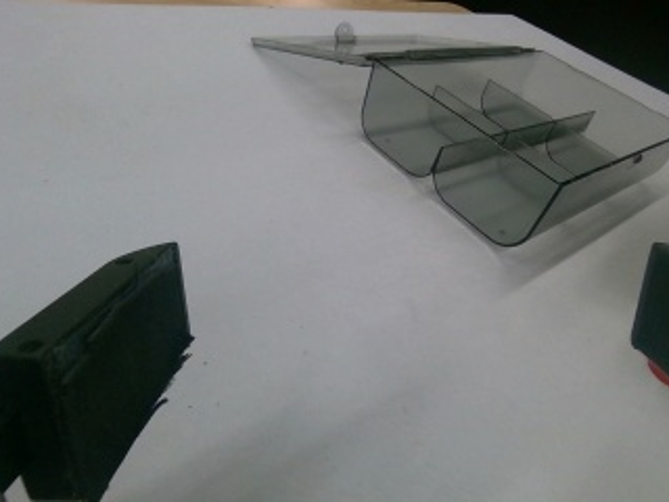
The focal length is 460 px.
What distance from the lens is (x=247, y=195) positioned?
0.21m

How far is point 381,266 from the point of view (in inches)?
7.59

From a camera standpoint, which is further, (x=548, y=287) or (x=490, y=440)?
(x=548, y=287)

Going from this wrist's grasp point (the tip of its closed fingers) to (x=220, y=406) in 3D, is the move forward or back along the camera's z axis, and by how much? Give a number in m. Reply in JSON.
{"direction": "forward", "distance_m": 0.023}

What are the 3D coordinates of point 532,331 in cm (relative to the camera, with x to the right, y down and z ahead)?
(8.2, 3.3, 18.3)

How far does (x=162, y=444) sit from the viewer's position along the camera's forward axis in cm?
12.3

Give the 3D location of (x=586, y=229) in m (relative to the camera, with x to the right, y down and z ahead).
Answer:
(0.145, -0.013, 0.252)

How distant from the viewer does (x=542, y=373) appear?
168mm

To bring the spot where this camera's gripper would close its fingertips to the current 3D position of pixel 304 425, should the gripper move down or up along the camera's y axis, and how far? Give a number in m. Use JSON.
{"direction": "down", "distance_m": 0.050}

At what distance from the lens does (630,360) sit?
18.2 cm

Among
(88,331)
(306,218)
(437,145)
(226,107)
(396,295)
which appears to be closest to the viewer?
(88,331)

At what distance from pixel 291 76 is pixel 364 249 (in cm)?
17.1

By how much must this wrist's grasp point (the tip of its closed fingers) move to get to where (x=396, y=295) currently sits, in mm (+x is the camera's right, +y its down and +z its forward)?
(8, 16, 71)

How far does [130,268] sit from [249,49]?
29.5cm

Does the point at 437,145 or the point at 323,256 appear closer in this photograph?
the point at 323,256

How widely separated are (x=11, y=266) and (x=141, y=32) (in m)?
0.22

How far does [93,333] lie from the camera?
2.57 inches

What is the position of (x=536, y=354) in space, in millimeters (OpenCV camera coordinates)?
(80, 41, 174)

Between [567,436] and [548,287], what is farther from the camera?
[548,287]

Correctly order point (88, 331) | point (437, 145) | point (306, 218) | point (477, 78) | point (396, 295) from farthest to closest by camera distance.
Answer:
point (477, 78) → point (437, 145) → point (306, 218) → point (396, 295) → point (88, 331)

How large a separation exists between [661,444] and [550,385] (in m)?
0.04

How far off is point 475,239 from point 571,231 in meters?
0.07

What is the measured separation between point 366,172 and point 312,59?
0.14m

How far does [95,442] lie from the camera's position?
6.5 cm

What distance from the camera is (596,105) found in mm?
322

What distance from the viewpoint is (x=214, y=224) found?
0.622ft

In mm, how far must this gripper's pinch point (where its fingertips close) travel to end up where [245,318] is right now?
71
